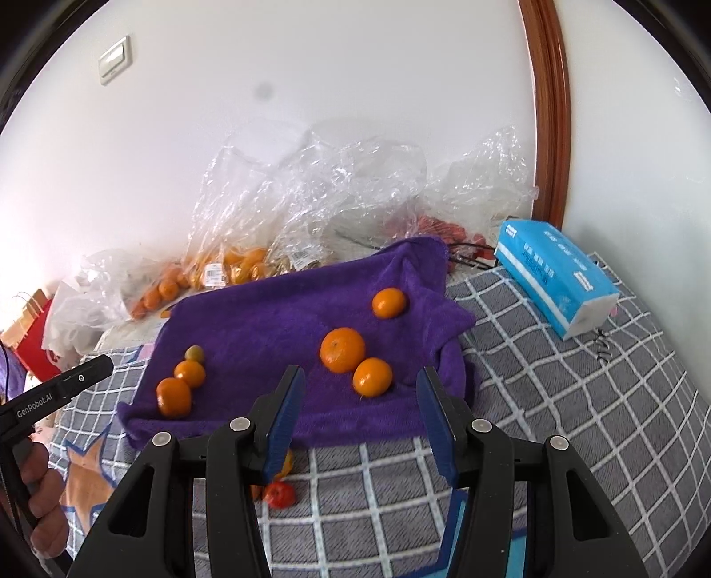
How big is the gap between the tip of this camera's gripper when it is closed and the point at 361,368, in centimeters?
9.4

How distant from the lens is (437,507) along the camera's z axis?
146mm

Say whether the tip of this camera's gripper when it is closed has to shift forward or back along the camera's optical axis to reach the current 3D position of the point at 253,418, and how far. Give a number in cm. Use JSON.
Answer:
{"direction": "back", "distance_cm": 5.2}

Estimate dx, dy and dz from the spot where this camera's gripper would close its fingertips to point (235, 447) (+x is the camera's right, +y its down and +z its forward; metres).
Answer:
(-0.035, 0.003, -0.067)

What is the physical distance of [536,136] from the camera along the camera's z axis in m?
0.391

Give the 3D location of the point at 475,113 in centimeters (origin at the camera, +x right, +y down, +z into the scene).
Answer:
(20.7, -34.0, 37.1)

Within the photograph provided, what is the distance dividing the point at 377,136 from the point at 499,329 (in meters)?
0.353

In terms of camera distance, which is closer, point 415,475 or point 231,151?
point 415,475

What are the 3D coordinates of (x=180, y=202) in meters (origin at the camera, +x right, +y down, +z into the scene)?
(-0.345, -0.193, 0.415)

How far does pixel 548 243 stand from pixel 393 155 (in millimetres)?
200

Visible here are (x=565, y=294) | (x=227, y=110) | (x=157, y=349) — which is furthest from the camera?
(x=227, y=110)

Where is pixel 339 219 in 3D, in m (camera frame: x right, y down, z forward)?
(-0.027, -0.109, 0.343)

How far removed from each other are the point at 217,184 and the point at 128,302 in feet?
0.848

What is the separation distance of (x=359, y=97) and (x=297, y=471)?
49.9cm

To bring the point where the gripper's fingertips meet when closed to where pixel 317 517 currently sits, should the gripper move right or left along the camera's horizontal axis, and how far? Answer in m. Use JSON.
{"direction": "left", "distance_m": 0.032}

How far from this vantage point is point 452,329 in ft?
0.731

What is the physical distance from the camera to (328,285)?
1.129 ft

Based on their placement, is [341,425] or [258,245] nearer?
[341,425]

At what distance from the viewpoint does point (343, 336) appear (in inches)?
9.60

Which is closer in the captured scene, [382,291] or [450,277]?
[382,291]

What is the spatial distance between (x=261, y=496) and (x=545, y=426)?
0.768 feet

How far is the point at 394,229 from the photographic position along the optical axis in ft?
1.170

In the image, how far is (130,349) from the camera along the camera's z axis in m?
0.326

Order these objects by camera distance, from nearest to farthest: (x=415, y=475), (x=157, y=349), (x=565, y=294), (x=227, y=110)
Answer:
1. (x=415, y=475)
2. (x=565, y=294)
3. (x=157, y=349)
4. (x=227, y=110)

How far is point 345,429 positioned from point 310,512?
7.4 centimetres

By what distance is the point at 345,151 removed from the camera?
0.790 feet

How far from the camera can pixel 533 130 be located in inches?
15.09
